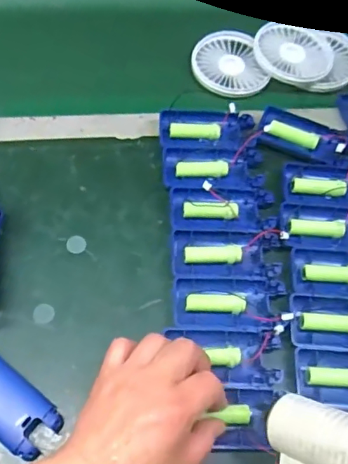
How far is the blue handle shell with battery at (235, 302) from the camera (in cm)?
41.6
